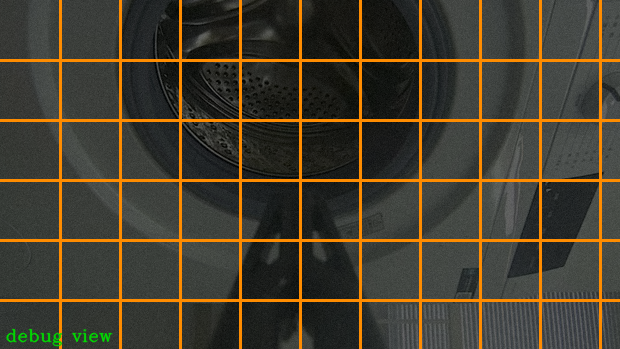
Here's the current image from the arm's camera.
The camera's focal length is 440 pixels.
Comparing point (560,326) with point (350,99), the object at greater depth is point (560,326).
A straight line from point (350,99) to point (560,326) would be 152.1 cm long.
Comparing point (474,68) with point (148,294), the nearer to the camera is point (474,68).
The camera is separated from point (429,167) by 50.8 cm.
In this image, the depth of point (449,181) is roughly 51.4 cm.
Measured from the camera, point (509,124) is 46.1 cm away.
